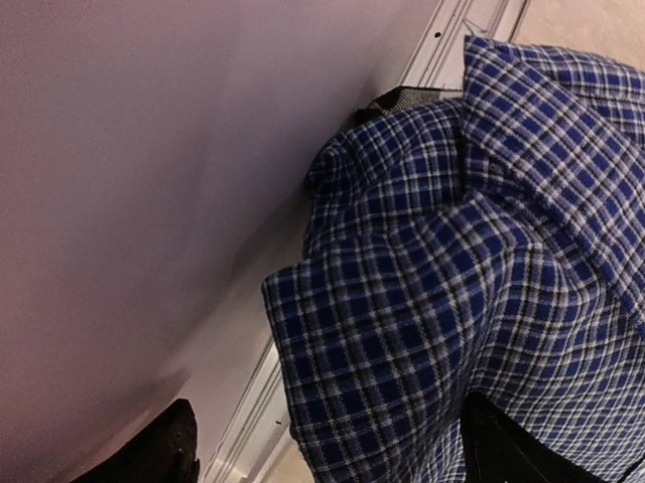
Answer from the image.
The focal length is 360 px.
Pixel column 514, row 342 lies at roughly 3.2 in from the camera.
Pixel column 512, row 279 lies at a distance from pixel column 592, row 44 of about 6.9 in.
Between pixel column 592, row 44 and pixel column 498, row 396, the one that lies farther from the camera is pixel column 592, row 44.
The depth of pixel column 564, row 32 is 5.7 in.
Pixel column 500, row 460 and pixel column 564, row 32 are 8.3 in apart.
